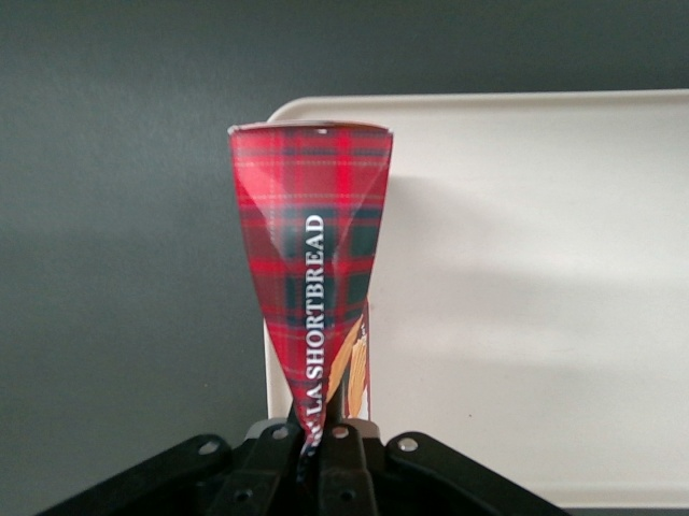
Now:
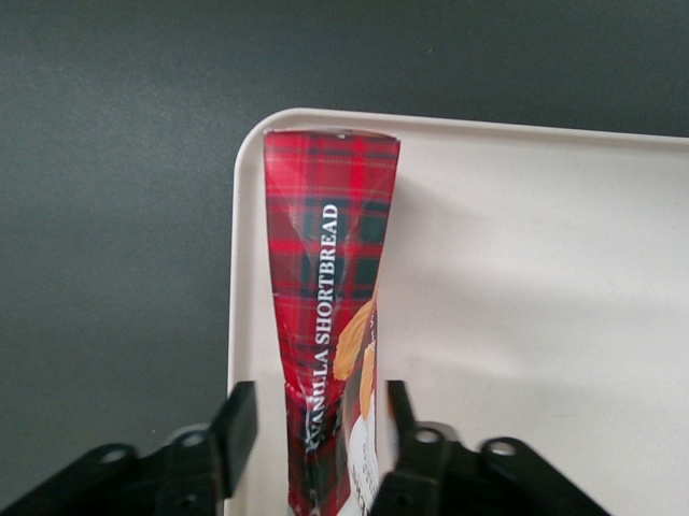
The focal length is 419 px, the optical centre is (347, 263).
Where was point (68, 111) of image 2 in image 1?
[115, 120]
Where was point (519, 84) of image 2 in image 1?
[496, 57]
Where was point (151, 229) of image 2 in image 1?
[189, 213]
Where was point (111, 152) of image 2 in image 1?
[152, 151]
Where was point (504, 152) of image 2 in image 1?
[487, 119]
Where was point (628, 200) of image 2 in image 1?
[604, 152]
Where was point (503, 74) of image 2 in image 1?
[480, 50]
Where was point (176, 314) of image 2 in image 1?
[216, 284]
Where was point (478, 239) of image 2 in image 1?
[470, 198]
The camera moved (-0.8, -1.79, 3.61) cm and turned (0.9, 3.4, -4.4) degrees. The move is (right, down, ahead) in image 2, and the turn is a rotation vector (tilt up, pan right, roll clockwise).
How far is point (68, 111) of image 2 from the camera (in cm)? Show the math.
In image 1: (115, 120)
Lens distortion: small
Corrected for the turn = (115, 120) rotated by (-0.9, -3.4, 4.4) degrees = (95, 104)
Parallax in x = 95 − 68 = 27 px
Pixels from centre = 95 − 347 = -252 px
Depth = (focal length × move right − pixels from centre × move ahead) / parallax = (419 × (-0.8) − (-252) × 3.61) / 27 = (-335.2 − (-909.72)) / 27 = 574.52 / 27 = 21.3 cm
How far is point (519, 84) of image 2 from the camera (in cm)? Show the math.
In image 1: (496, 57)
Lens distortion: small
Corrected for the turn = (496, 57) rotated by (-0.9, -3.4, 4.4) degrees = (482, 80)
Parallax in x = 482 − 519 = -37 px
Pixels from centre = 482 − 347 = 135 px
Depth = (focal length × move right − pixels from centre × move ahead) / parallax = (419 × (-0.8) − 135 × 3.61) / (-37) = (-335.2 − 487.35) / (-37) = -822.55 / (-37) = 22.2 cm
